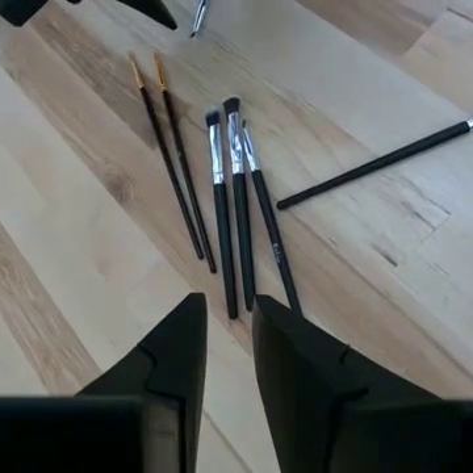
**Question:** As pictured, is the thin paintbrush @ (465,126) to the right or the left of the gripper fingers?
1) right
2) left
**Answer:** 1

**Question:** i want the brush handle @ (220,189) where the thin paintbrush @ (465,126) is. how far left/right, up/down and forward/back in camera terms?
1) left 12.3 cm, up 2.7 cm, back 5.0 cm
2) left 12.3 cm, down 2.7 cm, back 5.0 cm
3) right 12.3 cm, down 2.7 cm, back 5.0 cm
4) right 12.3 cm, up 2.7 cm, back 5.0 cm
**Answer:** 4

